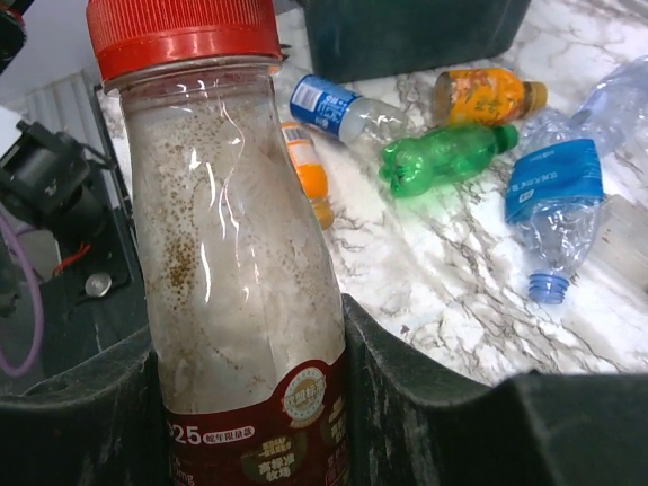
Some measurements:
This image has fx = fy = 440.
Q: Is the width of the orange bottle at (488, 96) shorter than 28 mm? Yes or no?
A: no
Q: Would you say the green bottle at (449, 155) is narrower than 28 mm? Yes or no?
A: no
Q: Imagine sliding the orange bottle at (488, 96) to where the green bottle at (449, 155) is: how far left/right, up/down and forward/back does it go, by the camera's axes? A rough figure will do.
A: left by 57 mm, down by 72 mm, back by 37 mm
